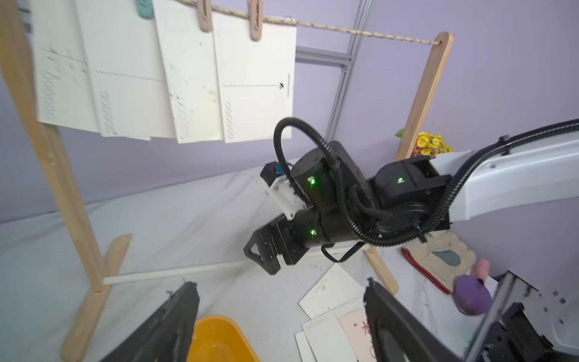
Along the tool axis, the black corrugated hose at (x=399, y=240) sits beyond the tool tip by 0.100 m.
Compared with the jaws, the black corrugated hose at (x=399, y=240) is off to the right.
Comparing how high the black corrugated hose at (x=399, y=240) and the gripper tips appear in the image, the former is higher.
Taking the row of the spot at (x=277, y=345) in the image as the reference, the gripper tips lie above it.
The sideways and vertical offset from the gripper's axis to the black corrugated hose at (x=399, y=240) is 0.120 m to the right and 0.063 m down.
